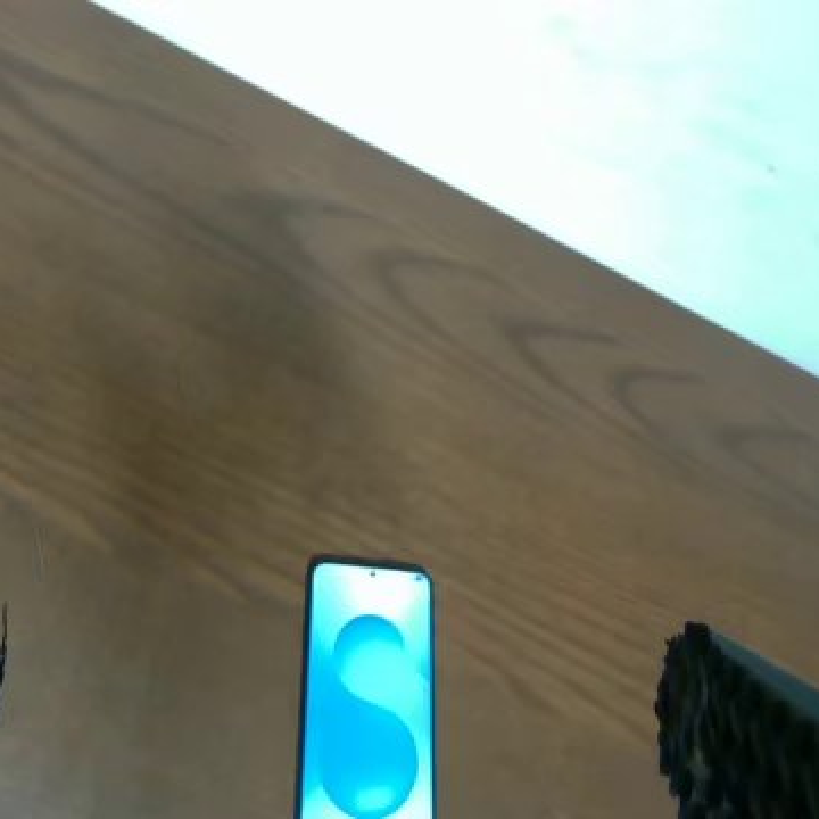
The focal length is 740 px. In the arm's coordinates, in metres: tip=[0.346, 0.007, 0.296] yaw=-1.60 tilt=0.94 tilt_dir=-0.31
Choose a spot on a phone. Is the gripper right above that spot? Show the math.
Phone: pixel (365, 715)
Where the gripper would land: (97, 728)
Offset right in the picture ≈ 0.136 m
Offset up in the picture ≈ 0.008 m
Picture right, in the arm's axes = (cos(yaw), sin(yaw)) = (cos(-1.60), sin(-1.60)) = (-0.029, -1.000)
Picture up, in the arm's axes = (-sin(yaw), cos(yaw)) = (1.000, -0.029)
Move = offset right · picture right + offset up · picture up = 0.136 · (-0.029, -1.000) + 0.008 · (1.000, -0.029) = (0.004, -0.136) m
New position = tip + move = (0.346, 0.007) + (0.004, -0.136) = (0.350, -0.129) m
Distance to move = √(0.004² + (-0.136)²) = 0.136 m
Lined up (within 0.02 m)? 0.136 ≥ 0.02, so no
